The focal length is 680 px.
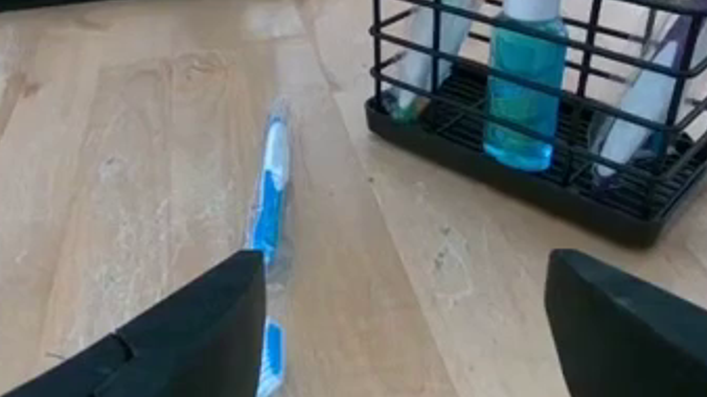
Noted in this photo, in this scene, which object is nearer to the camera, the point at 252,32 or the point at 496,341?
the point at 496,341

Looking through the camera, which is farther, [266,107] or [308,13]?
[308,13]

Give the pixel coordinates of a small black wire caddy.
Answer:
[567, 53]

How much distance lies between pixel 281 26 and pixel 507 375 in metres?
0.33

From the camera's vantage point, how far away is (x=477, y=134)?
32.8 centimetres

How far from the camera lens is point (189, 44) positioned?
0.46 metres

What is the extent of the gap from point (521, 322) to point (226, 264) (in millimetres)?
175

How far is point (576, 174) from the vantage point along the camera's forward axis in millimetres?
285

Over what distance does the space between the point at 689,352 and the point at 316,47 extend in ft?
1.32

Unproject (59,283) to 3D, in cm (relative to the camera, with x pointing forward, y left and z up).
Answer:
(27.4, 11.9, -3.4)

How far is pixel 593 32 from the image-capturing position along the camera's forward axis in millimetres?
256

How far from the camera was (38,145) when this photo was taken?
36.2 cm

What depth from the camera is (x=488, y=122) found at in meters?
0.30

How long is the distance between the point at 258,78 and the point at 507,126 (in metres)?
0.18

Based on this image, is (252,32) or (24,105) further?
(252,32)

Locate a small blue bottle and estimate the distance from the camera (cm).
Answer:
[523,63], 27.8 cm

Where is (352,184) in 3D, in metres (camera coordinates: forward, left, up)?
(0.323, 0.001, 0.007)

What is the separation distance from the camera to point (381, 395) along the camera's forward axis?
0.23 metres

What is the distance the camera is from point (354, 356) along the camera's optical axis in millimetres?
240
